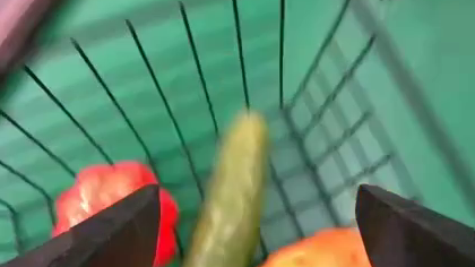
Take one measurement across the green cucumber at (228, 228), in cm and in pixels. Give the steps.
Physical size ≈ 3.9 cm
Opposite edges: (198, 219), (258, 238)
Size in the image = √((258 - 198)² + (238 - 219)²) = 63 px
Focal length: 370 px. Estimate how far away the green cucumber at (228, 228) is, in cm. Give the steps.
Depth = focal length · physical size / size in the image = 370 · 3.9 / 63 = 22.9 cm
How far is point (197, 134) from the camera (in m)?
0.295
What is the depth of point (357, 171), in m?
0.280
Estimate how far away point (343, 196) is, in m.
0.274
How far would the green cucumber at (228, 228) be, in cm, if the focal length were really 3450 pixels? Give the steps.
Depth = focal length · physical size / size in the image = 3450 · 3.9 / 63 = 213.6 cm
